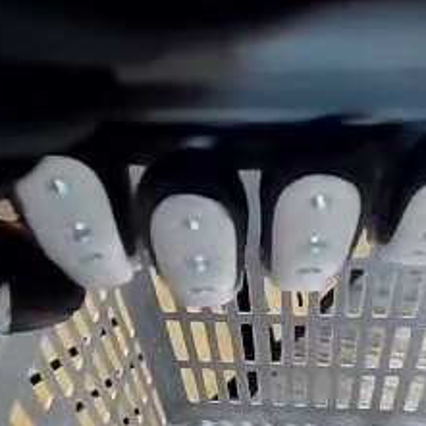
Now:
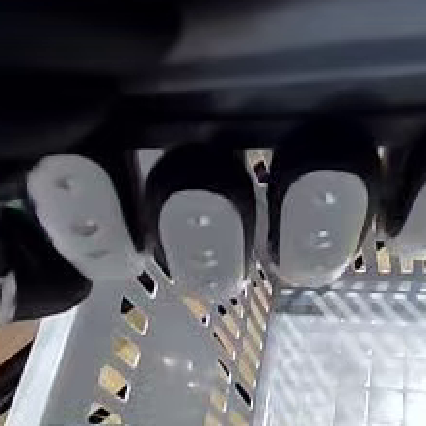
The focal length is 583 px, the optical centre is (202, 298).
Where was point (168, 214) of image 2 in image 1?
moved
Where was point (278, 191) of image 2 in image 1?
on the gripper
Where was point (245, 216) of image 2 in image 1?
on the gripper
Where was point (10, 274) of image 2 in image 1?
on the gripper
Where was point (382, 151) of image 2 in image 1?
on the gripper
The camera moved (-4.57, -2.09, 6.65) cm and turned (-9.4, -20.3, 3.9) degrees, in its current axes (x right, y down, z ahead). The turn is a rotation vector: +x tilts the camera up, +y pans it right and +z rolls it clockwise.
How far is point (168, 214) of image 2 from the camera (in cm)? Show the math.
Match in image 1: it moved, so can't triangulate
Estimated depth: about 8.3 cm
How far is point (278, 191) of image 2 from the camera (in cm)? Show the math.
Match in image 1: it moves with the camera, so can't triangulate
Estimated depth: about 8.2 cm
